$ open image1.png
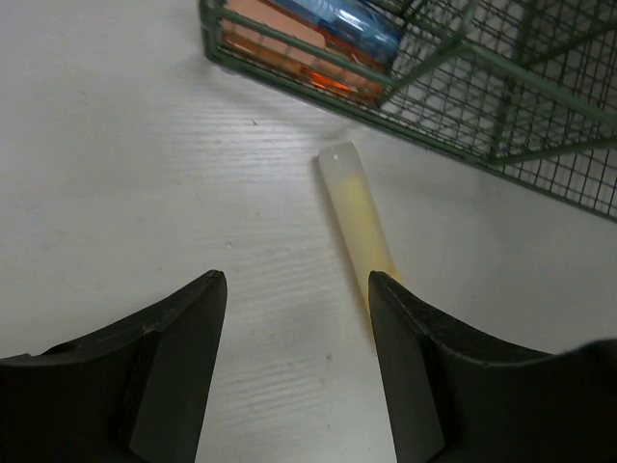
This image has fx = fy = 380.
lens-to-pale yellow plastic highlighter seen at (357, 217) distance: 20.7 cm.
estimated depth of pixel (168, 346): 8.9 cm.
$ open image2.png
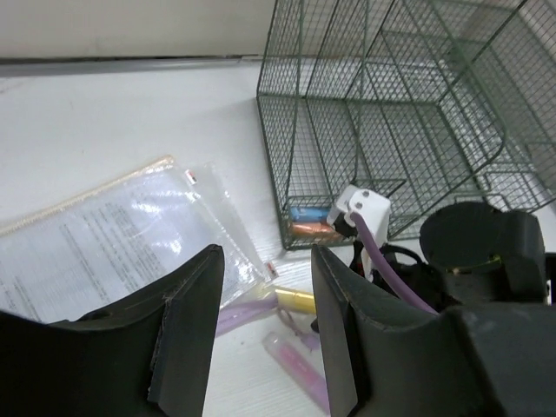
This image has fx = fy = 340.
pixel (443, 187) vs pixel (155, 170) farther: Pixel (443, 187).
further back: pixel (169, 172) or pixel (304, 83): Pixel (304, 83).
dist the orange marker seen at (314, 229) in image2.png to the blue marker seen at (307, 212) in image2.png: 2.8 cm.
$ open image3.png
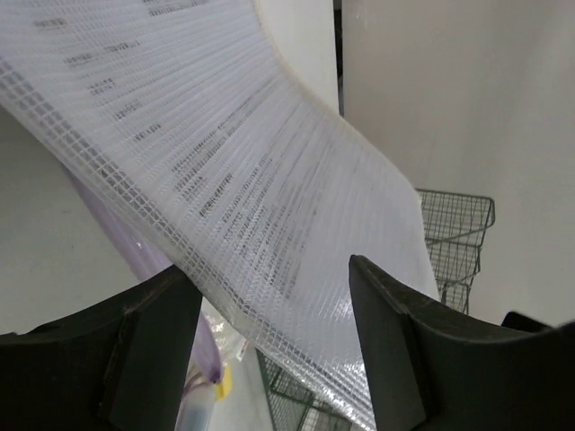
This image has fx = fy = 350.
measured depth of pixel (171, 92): 18.1 cm.
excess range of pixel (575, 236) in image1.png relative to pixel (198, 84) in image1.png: 6.1 cm.
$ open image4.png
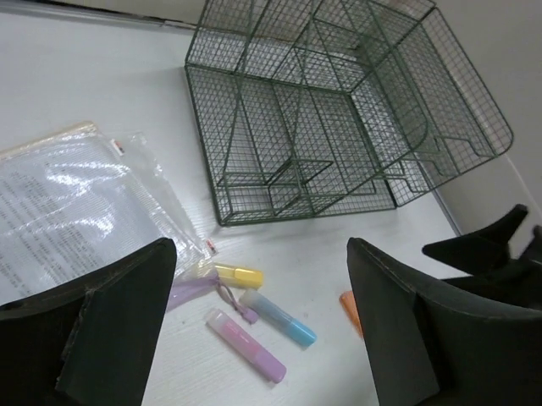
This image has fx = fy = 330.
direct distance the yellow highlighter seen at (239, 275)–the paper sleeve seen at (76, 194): 22.3 cm.
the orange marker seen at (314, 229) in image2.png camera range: 49.2 cm.
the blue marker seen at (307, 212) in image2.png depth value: 49.5 cm.
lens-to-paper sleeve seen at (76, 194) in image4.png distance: 39.6 cm.
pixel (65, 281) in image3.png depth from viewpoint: 18.3 cm.
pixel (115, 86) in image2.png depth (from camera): 55.7 cm.
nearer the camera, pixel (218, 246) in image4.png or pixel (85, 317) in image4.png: Pixel (85, 317) in image4.png.
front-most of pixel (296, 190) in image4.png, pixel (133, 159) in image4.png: Pixel (133, 159) in image4.png.
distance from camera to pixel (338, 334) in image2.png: 8.2 cm.
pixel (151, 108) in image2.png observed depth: 55.2 cm.
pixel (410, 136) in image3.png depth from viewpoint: 63.2 cm.
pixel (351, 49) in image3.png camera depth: 56.9 cm.
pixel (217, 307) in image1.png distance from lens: 13.6 cm.
